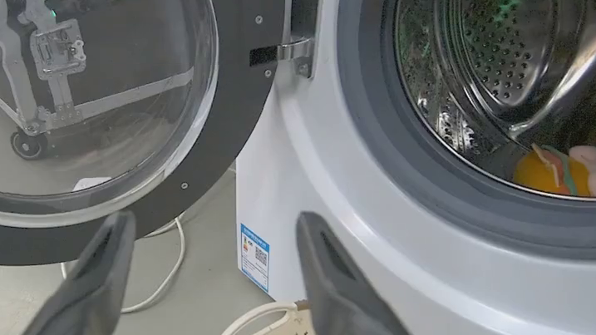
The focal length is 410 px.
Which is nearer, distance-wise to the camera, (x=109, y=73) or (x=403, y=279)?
(x=109, y=73)

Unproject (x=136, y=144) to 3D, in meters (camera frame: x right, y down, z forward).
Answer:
(-0.138, -0.021, 0.336)

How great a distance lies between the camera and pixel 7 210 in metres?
0.298

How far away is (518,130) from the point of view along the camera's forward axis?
728 millimetres

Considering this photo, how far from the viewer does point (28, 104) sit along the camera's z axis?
0.286m

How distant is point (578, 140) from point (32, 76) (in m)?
0.718

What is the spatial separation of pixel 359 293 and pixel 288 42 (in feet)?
1.313

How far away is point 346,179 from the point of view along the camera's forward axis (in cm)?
48.6

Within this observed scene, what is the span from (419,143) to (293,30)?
17.9cm

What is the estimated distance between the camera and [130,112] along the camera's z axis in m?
0.324

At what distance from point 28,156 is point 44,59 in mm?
82

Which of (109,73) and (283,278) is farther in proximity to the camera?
(283,278)

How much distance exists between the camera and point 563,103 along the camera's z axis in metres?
0.679

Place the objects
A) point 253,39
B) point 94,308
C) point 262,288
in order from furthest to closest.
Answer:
point 262,288 > point 253,39 > point 94,308

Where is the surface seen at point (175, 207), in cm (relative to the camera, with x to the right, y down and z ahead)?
(-13.5, 4.4, 43.8)

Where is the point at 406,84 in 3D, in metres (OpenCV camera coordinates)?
(0.114, -0.090, 0.490)

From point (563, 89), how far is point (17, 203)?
72.4 centimetres

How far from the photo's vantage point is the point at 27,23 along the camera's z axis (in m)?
0.263

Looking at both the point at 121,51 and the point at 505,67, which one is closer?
the point at 121,51

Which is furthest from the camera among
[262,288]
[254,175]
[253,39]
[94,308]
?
[262,288]

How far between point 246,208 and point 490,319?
33.8 cm

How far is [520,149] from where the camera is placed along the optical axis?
67.8cm

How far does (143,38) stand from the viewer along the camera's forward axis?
303mm
